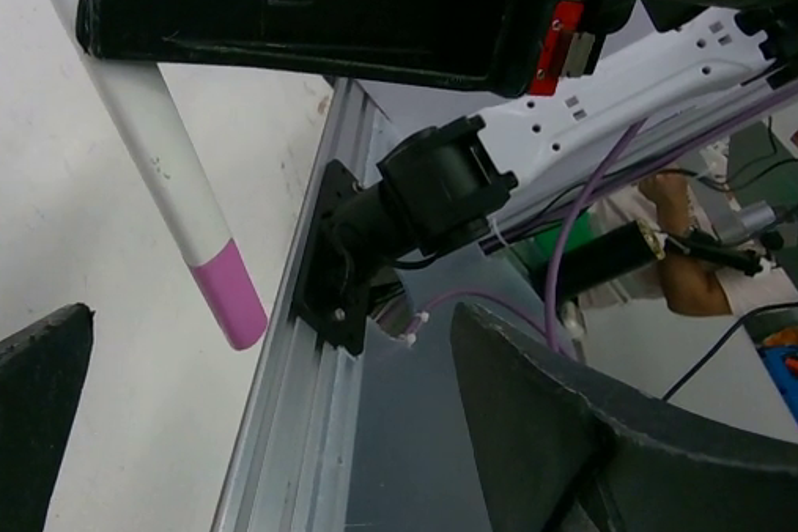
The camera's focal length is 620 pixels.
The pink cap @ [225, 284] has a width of 1.1 cm.
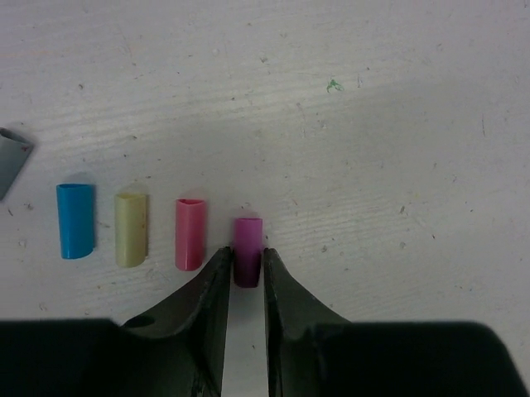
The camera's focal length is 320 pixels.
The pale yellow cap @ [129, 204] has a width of 1.2 cm.
